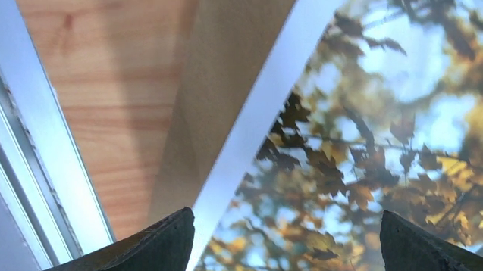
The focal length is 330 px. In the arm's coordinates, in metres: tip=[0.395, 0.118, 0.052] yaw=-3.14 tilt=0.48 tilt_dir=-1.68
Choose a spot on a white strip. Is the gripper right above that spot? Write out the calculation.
White strip: pixel (257, 117)
Where the gripper would land: (282, 187)
Error right in the image ≈ -0.013 m
Error up in the image ≈ 0.039 m
Image right, in the arm's axes = (cos(yaw), sin(yaw)) = (cos(-3.14), sin(-3.14)) = (-1.000, -0.002)
Image up, in the arm's axes = (-sin(yaw), cos(yaw)) = (0.002, -1.000)
Move = error right * image right + error up * image up = -0.013 * (-1.000, -0.002) + 0.039 * (0.002, -1.000) = (0.013, -0.039) m
New position = tip + move = (0.395, 0.118) + (0.013, -0.039) = (0.408, 0.079) m
Distance to move = sqrt(0.013^2 + (-0.039)^2) = 0.041 m
Lined up (within 0.02 m)? 0.041 >= 0.02, so no
